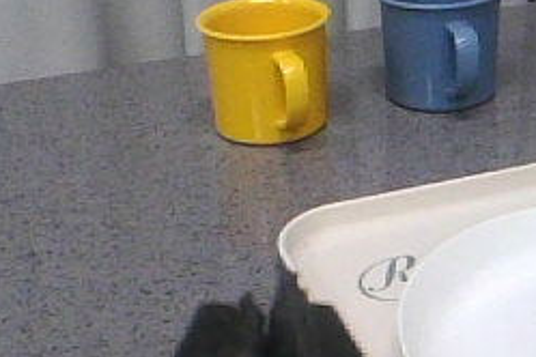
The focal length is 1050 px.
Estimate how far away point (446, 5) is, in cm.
60.6
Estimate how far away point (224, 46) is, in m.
0.591
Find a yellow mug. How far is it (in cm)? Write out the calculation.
Location: (265, 41)
Edges: (209, 68), (328, 68)
Apparent size = 328 - 209 = 119 px
True size: about 6.8 cm
Distance from the camera = focal length * true size / apparent size = 1050 * 6.8 / 119 = 60.0 cm
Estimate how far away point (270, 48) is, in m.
0.579
